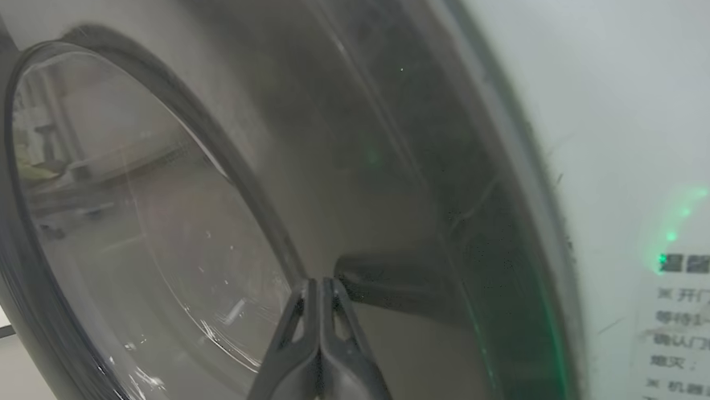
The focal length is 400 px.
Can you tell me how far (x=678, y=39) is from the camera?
2.88 inches

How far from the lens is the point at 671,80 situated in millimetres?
75

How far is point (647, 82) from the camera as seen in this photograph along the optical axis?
0.08 metres

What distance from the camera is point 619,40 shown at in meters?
0.08

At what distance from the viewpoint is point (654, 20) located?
0.242 ft

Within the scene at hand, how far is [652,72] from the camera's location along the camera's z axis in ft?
0.25

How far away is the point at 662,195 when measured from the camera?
80mm
